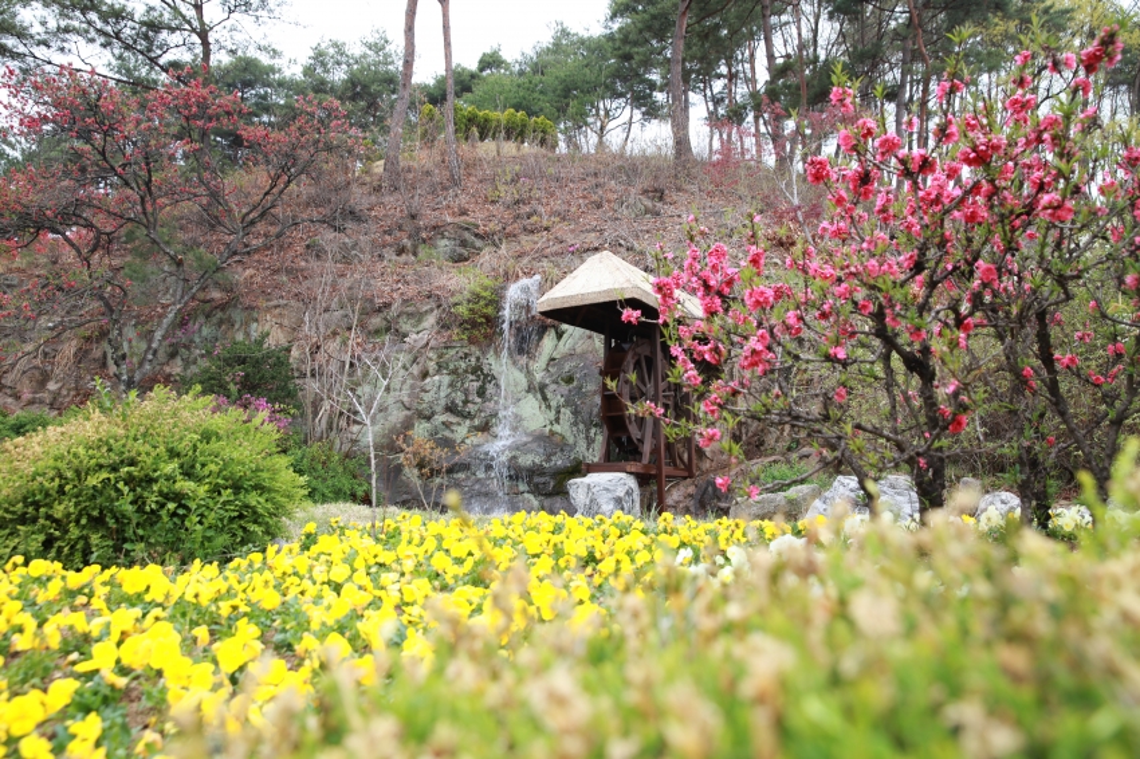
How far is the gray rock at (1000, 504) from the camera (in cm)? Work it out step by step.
Edge pixels: (977, 505), (1021, 503)
Actual span ≈ 33.8 cm
Span in the image = sqrt((1021 - 977)^2 + (505 - 503)^2) = 44 px
Focal length ≈ 740 px
Distance from the camera = focal length * actual span / span in the image = 740 * 33.8 / 44 = 568.5 cm
